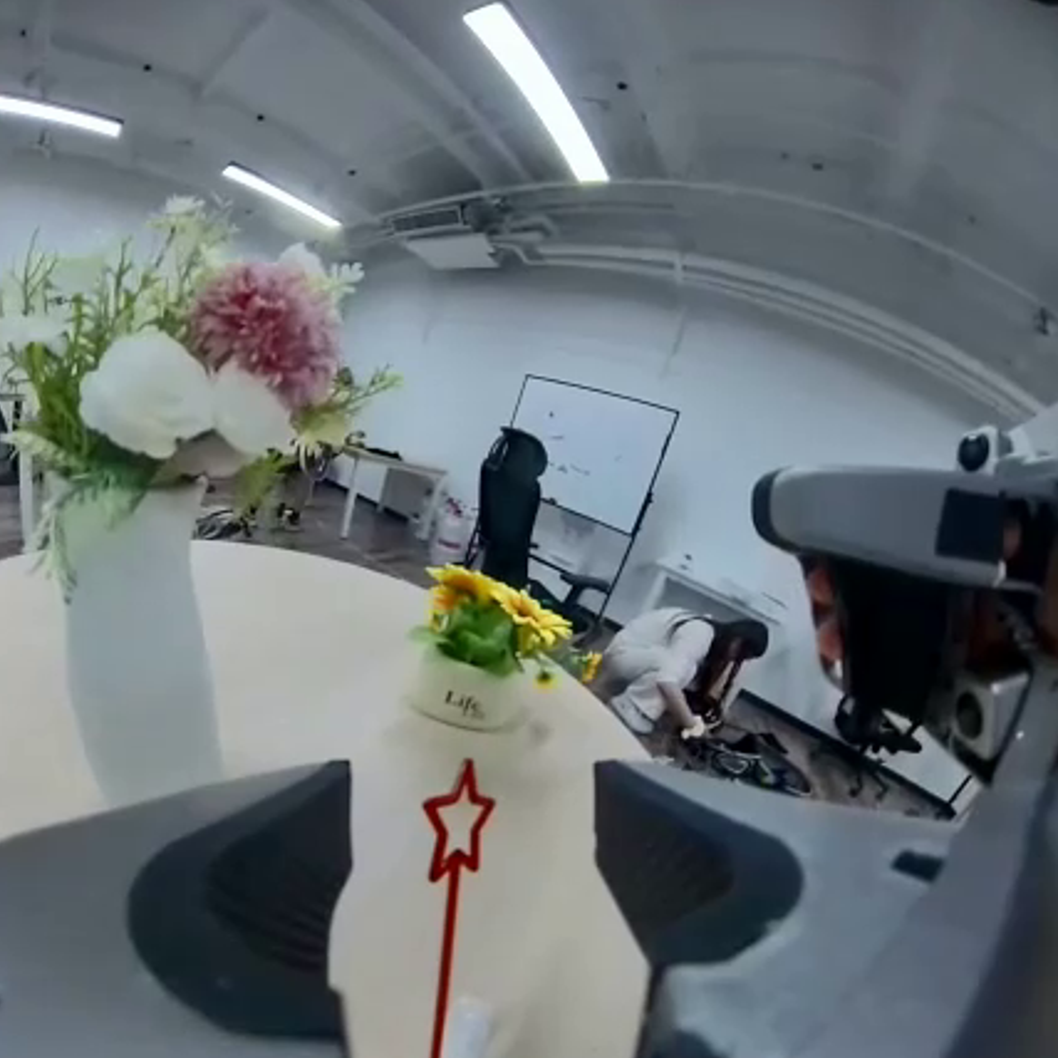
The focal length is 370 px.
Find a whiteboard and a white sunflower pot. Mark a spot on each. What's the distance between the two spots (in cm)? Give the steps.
Whiteboard: pixel (608, 442), depth ≈ 237.8 cm
White sunflower pot: pixel (452, 692), depth ≈ 38.1 cm
Difference in the image plane ≈ 139.7 cm
Depth difference = 237.8 - 38.1 = 199.7 cm
Distance = √(difference in the image plane² + depth difference²) = √(139.7² + 199.7²) = 243.7 cm
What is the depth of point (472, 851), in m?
0.265
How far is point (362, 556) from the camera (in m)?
2.688
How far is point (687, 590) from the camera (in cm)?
244.7
